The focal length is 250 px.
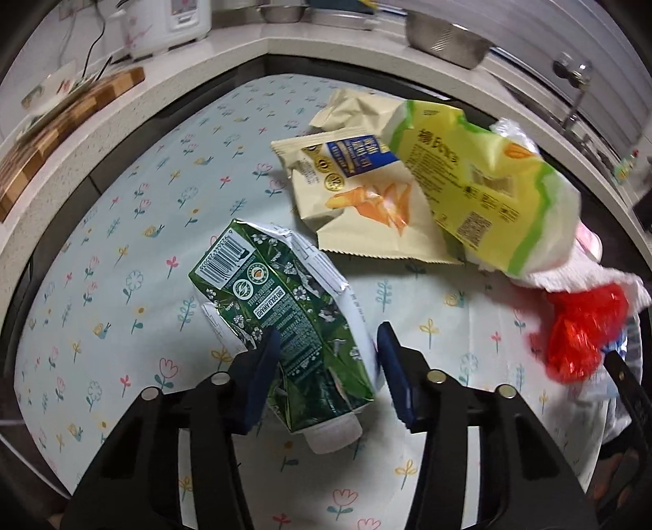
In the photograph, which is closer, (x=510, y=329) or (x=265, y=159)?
(x=510, y=329)

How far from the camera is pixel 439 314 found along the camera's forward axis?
16.4 cm

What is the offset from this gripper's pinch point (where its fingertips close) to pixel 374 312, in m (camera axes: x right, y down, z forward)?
(0.032, -0.003, 0.031)

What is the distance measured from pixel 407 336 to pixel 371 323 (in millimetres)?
26

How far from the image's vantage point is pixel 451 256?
0.17 m

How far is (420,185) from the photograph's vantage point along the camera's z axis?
178 millimetres

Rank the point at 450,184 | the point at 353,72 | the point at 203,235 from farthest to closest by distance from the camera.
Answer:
1. the point at 353,72
2. the point at 203,235
3. the point at 450,184

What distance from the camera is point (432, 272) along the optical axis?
18.2cm

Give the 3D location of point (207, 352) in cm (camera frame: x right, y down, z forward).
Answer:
(-7.5, 5.5, 13.8)

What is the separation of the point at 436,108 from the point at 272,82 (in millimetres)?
357

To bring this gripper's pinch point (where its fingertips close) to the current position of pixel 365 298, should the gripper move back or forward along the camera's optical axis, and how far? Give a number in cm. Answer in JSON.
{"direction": "forward", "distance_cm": 3.6}

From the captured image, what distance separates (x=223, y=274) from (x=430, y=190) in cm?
15.5

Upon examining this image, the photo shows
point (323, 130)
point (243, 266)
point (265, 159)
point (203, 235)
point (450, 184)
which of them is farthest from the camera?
point (323, 130)

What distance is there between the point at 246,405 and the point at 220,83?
1.488 feet

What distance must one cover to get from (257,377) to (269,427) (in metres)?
0.07

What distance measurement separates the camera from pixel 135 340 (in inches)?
5.20

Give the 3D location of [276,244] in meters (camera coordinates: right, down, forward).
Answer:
(-0.027, -0.011, 0.130)

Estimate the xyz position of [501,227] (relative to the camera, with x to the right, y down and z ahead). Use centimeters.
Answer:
(10.7, -2.2, 12.5)

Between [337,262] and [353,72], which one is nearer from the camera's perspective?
[337,262]

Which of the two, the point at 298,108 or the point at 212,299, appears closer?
the point at 212,299

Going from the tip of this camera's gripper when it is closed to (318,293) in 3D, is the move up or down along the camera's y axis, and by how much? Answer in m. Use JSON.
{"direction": "up", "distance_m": 0.021}

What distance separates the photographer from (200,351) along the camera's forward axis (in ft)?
0.45

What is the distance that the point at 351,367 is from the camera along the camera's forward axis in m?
0.10

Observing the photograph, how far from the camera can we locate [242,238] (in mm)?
134

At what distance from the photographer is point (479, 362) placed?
0.15 meters

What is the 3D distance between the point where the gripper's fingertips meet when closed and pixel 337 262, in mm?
60
